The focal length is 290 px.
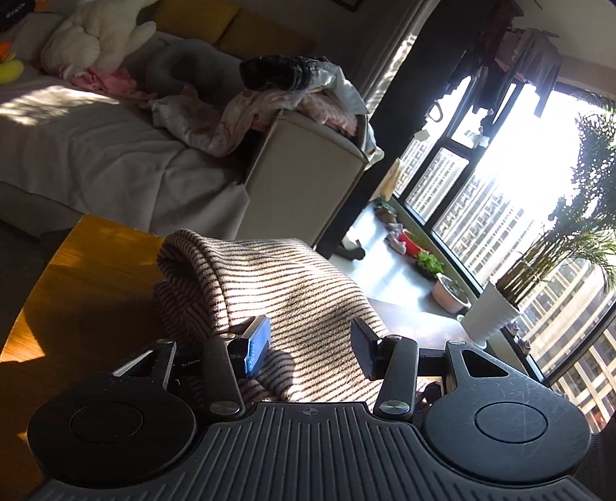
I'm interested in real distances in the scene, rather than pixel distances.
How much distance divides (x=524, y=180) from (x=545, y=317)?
1185 millimetres

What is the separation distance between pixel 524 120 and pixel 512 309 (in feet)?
6.179

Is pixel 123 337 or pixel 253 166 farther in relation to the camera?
pixel 253 166

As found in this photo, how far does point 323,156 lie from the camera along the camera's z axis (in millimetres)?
632

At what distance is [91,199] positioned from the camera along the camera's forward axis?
536 millimetres

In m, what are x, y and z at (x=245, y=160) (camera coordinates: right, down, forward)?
(-0.158, -0.236, 0.683)

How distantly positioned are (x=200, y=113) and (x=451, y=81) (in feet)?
7.940

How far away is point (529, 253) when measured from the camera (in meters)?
1.447

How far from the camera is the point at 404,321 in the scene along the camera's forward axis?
37.8cm

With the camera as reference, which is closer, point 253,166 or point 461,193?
point 253,166

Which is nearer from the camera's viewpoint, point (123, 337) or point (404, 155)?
point (123, 337)

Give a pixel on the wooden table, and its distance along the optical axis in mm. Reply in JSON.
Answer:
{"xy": [77, 277], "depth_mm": 170}

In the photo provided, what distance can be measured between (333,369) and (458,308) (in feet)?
6.875

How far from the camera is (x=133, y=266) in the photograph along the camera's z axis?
0.214m

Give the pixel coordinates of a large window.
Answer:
[501,200]

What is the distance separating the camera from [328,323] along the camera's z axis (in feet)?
0.542

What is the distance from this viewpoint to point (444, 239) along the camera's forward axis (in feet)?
8.787

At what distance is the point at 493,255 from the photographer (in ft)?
6.928

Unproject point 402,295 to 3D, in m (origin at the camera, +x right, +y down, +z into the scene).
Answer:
(0.611, 0.264, 1.794)
